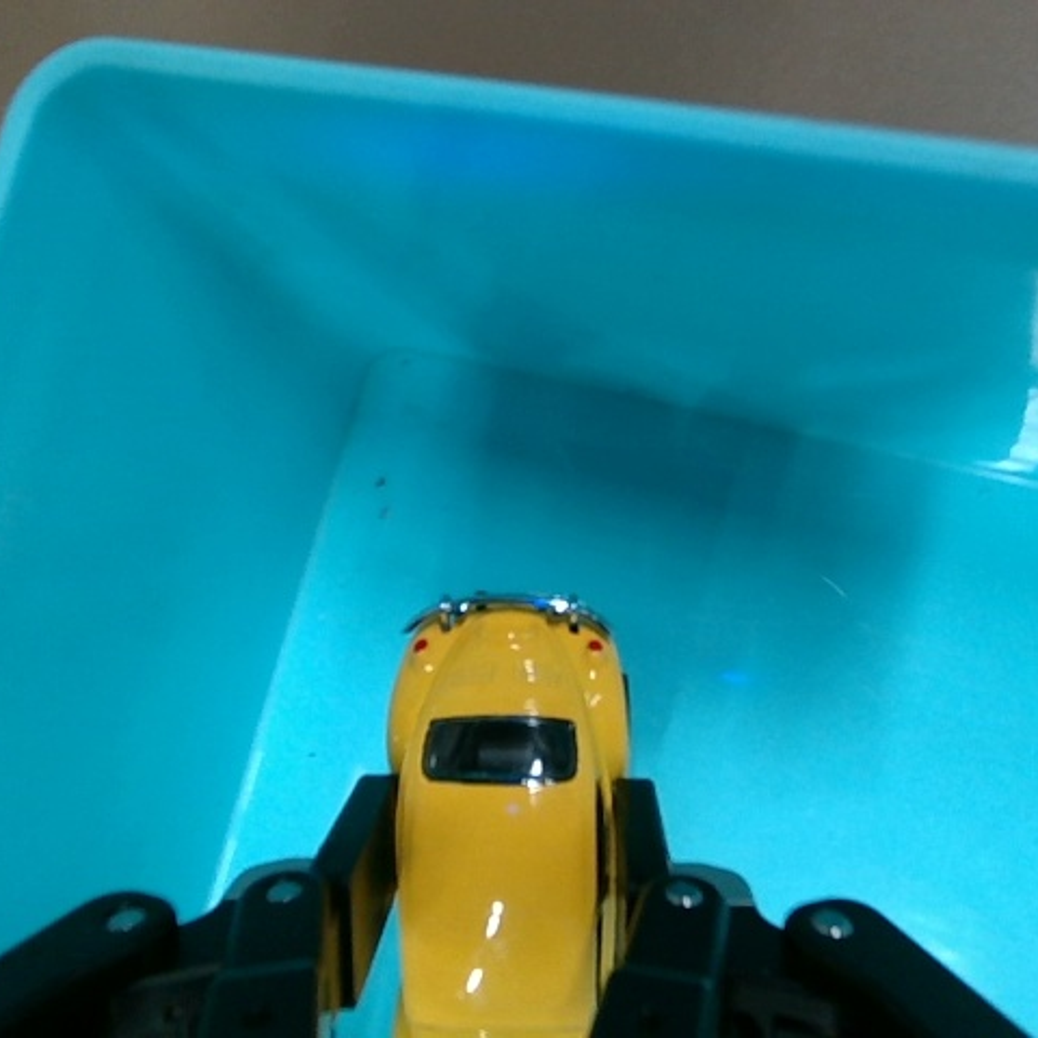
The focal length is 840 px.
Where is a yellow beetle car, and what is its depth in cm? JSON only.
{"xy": [509, 697], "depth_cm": 14.3}
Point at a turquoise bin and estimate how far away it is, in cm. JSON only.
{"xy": [870, 416], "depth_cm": 17.8}
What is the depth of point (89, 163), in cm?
13.5
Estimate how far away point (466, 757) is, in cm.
13.9
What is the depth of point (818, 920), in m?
0.108
